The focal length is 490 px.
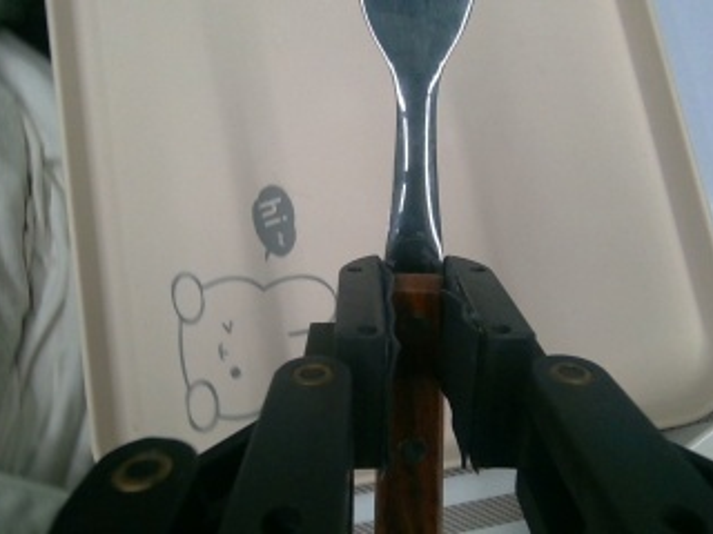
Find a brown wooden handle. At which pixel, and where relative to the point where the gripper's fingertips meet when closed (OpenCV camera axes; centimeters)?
(411,334), offset (-0.2, 0.5, -2.8)

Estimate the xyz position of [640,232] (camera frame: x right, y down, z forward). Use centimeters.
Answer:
(12.6, -1.5, 21.0)

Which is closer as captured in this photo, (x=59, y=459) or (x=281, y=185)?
(x=281, y=185)

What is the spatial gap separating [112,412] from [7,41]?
22.6cm

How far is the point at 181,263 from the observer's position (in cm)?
21.6

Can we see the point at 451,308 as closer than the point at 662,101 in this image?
Yes

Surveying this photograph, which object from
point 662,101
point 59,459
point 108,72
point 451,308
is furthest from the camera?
point 59,459

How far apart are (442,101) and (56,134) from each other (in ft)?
0.68

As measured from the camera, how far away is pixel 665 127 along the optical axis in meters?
0.21

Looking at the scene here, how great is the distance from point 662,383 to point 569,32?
16.4 cm

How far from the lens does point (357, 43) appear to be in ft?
0.74

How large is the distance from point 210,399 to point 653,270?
20.1 centimetres

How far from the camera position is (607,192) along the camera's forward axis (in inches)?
8.38

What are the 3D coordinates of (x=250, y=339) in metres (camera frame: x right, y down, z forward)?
(-0.046, 0.031, 0.211)

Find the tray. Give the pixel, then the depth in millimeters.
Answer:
[569, 167], 215 millimeters

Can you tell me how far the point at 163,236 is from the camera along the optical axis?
21.8 centimetres

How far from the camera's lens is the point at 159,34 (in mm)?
231

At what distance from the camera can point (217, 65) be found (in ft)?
0.75

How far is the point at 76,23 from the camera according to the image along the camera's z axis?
23.2 centimetres
